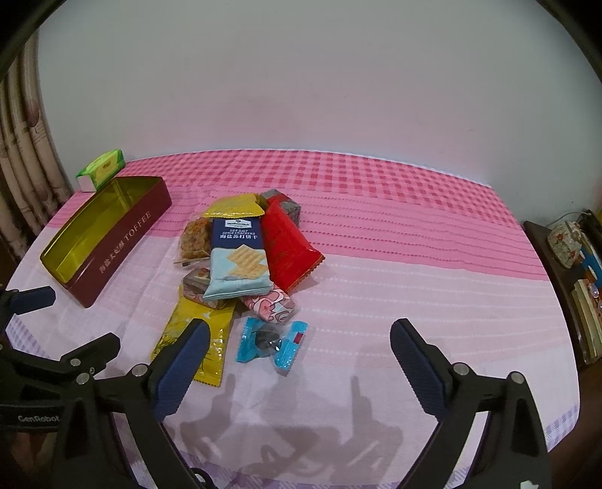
Along the camera's viewing axis, the spot at (476, 235) is 12 inches out.
The straight-line distance between the spot at (343, 321) and the spot at (476, 235) is 11 inches.
The vector from the spot at (186, 170) to the spot at (191, 363) has a length of 18 inches.
From the camera's viewpoint, the closer of the spot at (343, 321) and the spot at (191, 363) is the spot at (191, 363).
The spot at (167, 233) lies at roughly 12 inches from the camera.
